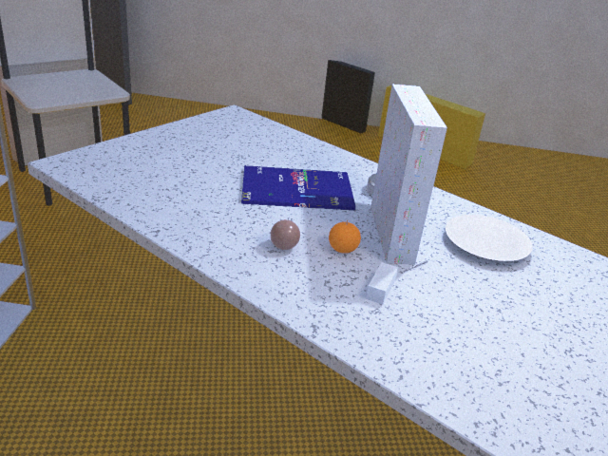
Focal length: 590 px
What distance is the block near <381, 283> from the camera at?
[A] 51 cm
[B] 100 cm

B

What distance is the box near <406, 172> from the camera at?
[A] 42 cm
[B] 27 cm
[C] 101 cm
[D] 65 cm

C

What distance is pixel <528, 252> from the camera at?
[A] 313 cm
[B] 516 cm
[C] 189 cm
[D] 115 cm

D

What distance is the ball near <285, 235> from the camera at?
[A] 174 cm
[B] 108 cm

B

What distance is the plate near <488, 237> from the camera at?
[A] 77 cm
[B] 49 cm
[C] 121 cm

C

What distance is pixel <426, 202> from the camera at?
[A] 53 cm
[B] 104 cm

B

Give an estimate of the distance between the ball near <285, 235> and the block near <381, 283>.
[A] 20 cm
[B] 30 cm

A

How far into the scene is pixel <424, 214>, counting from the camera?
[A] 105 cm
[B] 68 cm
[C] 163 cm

A

